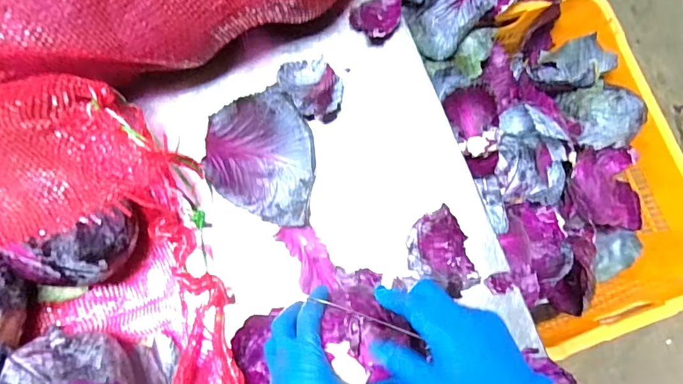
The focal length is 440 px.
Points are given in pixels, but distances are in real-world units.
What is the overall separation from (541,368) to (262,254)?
13.57 inches

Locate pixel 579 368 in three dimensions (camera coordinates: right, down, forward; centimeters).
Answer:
(66.9, 49.7, 124.2)

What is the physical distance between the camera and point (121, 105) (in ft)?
1.51

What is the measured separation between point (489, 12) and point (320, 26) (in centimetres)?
33.3

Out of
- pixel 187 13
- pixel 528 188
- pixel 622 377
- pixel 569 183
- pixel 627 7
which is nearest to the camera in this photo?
pixel 187 13

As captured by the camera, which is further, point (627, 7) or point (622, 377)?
point (627, 7)

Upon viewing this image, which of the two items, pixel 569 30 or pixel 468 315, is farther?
pixel 569 30

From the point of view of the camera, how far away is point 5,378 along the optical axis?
0.37 meters

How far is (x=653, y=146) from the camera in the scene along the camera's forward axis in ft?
2.63

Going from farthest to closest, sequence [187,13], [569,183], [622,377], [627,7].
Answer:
1. [627,7]
2. [622,377]
3. [569,183]
4. [187,13]

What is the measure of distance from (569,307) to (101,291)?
0.78 meters

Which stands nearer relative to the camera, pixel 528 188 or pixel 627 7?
pixel 528 188

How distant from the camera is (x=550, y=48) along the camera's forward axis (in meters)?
0.93

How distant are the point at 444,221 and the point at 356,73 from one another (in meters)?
0.21

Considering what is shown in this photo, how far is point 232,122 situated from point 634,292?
2.655ft

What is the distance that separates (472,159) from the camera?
2.275ft

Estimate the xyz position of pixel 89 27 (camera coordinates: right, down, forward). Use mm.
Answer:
(-237, -155, 413)

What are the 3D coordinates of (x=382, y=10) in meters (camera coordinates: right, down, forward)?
(0.052, -0.231, 0.562)

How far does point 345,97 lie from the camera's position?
1.823 ft

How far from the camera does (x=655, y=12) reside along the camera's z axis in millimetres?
1462

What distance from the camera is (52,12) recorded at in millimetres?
395

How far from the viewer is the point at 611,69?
80.5cm

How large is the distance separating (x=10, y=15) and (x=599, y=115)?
0.86 metres
